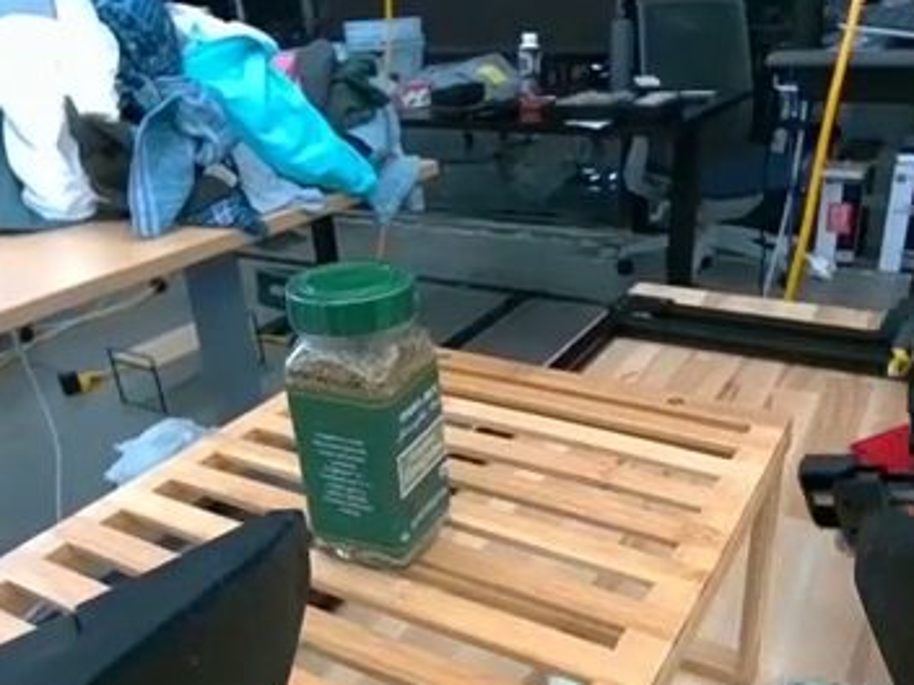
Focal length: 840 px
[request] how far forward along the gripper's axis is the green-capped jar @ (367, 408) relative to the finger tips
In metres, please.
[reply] 0.172
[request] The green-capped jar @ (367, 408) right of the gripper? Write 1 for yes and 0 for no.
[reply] 0
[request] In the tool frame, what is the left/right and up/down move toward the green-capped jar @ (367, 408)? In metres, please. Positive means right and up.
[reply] (-0.056, -0.042)
